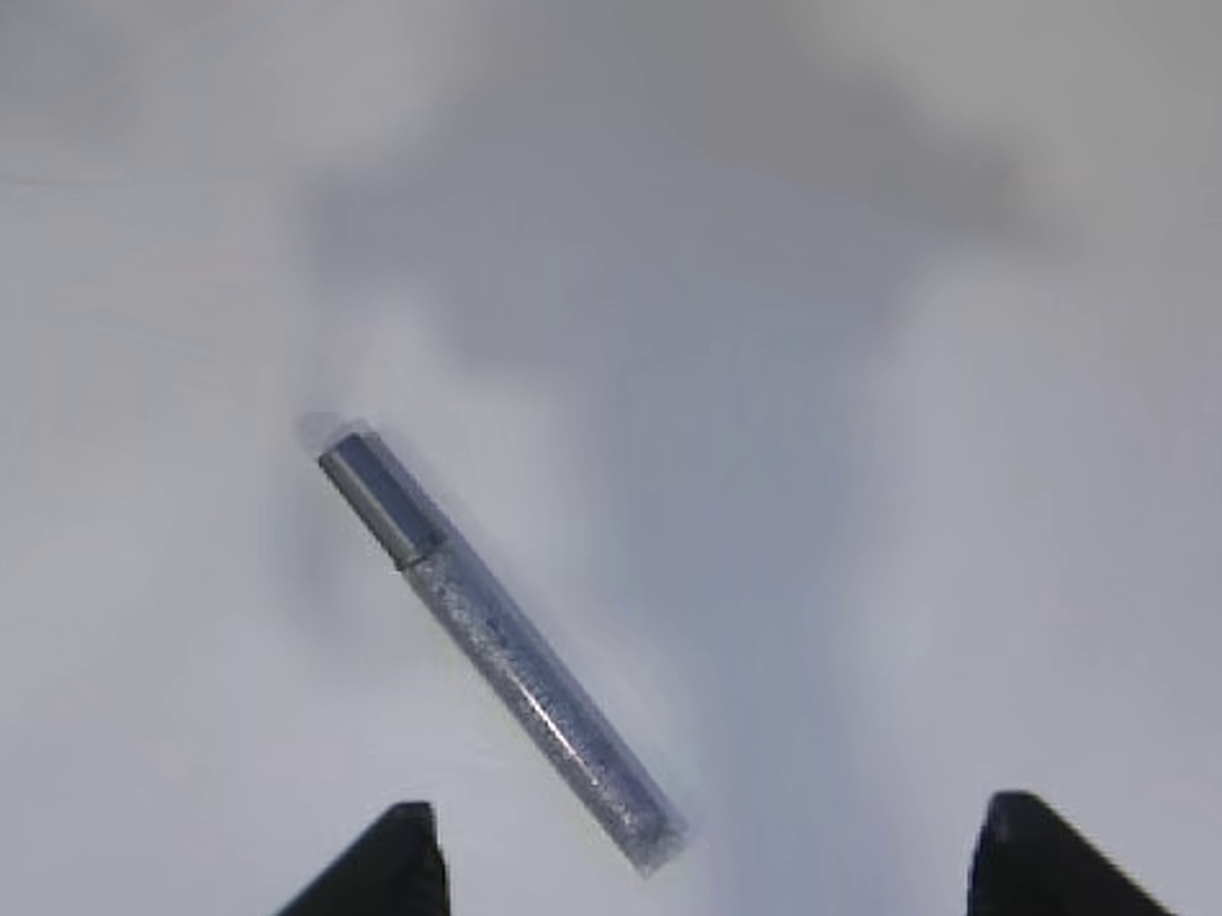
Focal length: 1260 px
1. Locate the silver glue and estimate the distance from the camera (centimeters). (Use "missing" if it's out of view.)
(508, 657), 30.2 centimeters
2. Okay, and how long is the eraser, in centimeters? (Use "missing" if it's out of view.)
missing
